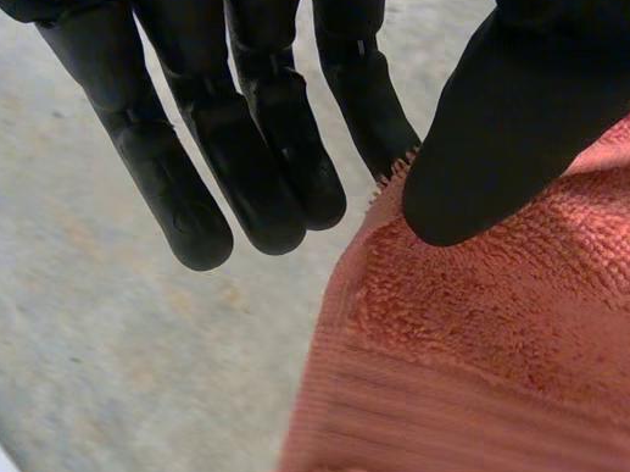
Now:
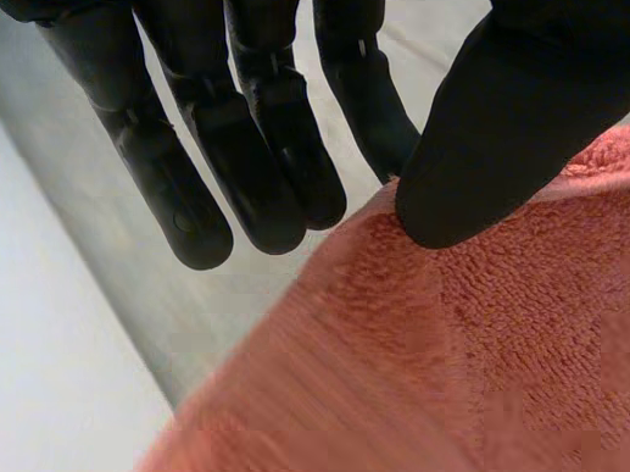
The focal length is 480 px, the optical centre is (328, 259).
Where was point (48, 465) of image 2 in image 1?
out of view
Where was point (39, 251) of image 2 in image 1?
out of view
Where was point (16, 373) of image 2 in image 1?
out of view
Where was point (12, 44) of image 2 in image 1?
out of view
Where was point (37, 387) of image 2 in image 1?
out of view
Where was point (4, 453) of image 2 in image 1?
out of view
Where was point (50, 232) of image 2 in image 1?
out of view
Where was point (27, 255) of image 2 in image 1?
out of view
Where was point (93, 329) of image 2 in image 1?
out of view
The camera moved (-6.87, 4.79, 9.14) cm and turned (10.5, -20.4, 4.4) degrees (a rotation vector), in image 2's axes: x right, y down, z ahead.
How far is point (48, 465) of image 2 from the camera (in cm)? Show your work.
In image 1: out of view, so can't triangulate
Depth by eye ≈ 48.5 cm
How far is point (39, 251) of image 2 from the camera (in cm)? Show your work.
In image 1: out of view, so can't triangulate
Depth by eye ≈ 67.3 cm
